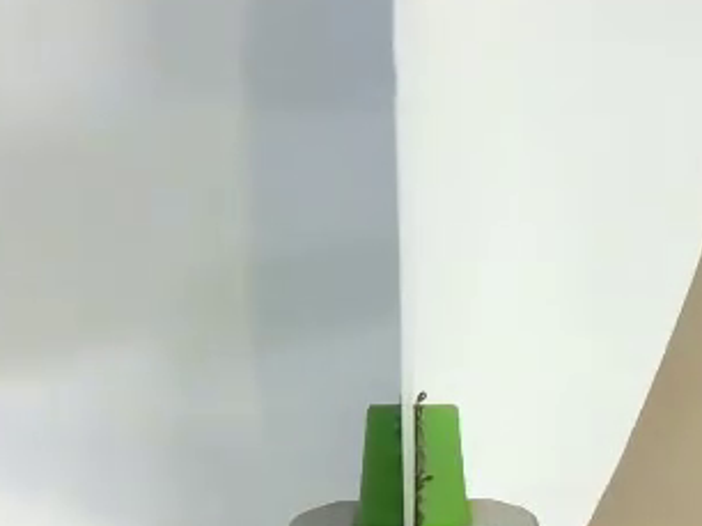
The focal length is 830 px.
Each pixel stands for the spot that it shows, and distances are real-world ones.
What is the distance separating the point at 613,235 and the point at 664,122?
3.7cm

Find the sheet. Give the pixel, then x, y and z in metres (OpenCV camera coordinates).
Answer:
[604,76], at (0.064, -0.046, 0.199)

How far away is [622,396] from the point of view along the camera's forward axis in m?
0.28

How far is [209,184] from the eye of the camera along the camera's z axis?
168 mm

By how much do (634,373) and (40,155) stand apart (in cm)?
21.7

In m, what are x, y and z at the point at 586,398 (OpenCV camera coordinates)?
(0.080, 0.047, 0.273)

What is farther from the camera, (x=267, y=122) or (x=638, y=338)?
(x=638, y=338)

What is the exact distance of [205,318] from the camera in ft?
0.61

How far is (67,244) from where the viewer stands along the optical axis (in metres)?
0.16

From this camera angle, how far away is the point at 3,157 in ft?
0.46

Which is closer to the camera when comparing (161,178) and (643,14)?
(161,178)

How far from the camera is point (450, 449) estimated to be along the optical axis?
0.417 ft

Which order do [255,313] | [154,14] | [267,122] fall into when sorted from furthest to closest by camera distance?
1. [255,313]
2. [267,122]
3. [154,14]

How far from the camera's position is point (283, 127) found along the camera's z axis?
0.17 meters

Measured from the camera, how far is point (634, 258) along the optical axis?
0.25 meters

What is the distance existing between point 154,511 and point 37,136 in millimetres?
110

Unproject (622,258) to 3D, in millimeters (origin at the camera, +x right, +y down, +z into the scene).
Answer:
(82, -1, 242)

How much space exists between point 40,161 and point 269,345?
0.07 m
